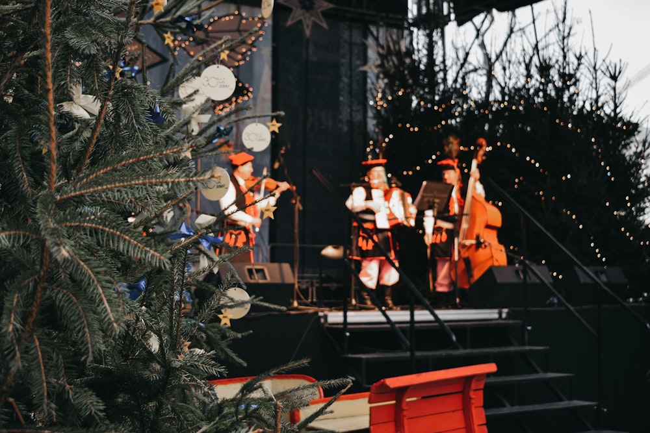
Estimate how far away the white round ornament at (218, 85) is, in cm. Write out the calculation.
Edge pixels: (217, 64), (217, 101)
True size ≈ 11.8 cm
Apparent size = 101 - 64 = 37 px
Focal length ≈ 720 px
Depth = focal length · true size / apparent size = 720 · 11.8 / 37 = 229.6 cm
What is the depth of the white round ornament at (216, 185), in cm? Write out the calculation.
Edge pixels: (227, 171), (205, 198)
True size ≈ 10.6 cm
Apparent size = √((227 - 205)² + (198 - 171)²) = 35 px
Depth = focal length · true size / apparent size = 720 · 10.6 / 35 = 218.1 cm
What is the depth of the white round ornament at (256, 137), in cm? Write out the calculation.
Edge pixels: (256, 122), (256, 152)
True size ≈ 12.1 cm
Apparent size = 152 - 122 = 30 px
Depth = focal length · true size / apparent size = 720 · 12.1 / 30 = 290.4 cm
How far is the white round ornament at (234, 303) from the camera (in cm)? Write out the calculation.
Edge pixels: (235, 287), (235, 319)
True size ≈ 10.2 cm
Apparent size = 319 - 287 = 32 px
Depth = focal length · true size / apparent size = 720 · 10.2 / 32 = 229.5 cm
